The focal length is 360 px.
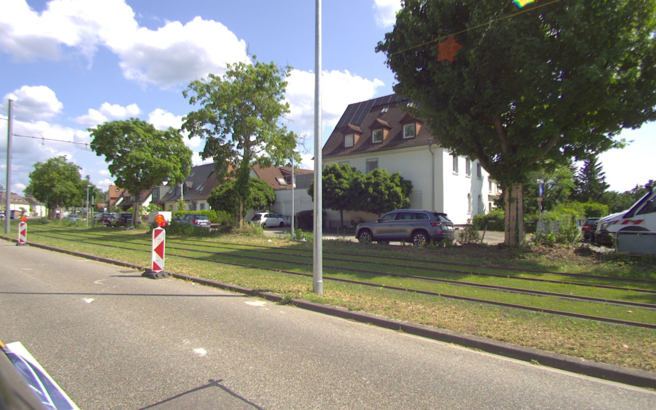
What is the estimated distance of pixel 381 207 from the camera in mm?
25328

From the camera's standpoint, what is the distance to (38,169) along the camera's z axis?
58.9 m

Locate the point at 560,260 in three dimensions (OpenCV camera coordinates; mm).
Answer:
(7455, 1727, 11696)

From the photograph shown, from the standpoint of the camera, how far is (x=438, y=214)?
26461 mm

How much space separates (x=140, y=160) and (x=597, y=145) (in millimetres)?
33120

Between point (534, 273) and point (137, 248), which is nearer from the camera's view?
point (534, 273)

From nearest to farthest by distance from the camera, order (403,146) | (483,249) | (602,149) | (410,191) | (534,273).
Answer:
(534,273) → (602,149) → (483,249) → (410,191) → (403,146)

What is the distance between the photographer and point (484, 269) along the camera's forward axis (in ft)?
37.8

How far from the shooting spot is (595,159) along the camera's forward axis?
12.6m

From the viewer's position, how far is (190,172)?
36.3m

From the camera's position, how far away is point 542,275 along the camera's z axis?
402 inches

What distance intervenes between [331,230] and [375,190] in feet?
27.9

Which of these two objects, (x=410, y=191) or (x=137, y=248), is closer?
(x=137, y=248)

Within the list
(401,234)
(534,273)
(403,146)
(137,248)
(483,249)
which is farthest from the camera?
(403,146)

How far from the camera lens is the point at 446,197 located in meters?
26.6

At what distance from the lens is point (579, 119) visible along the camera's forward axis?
11.7m

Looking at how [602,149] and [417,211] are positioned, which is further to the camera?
[417,211]

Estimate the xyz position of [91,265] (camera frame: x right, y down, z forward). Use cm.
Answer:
(-826, 207, 1256)

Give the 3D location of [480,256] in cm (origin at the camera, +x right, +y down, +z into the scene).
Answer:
(553, 182, 1320)

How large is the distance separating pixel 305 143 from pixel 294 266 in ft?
38.6

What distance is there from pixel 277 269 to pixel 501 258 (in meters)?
7.73

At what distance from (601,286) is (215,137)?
79.8 feet

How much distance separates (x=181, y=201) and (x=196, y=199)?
98.9 inches
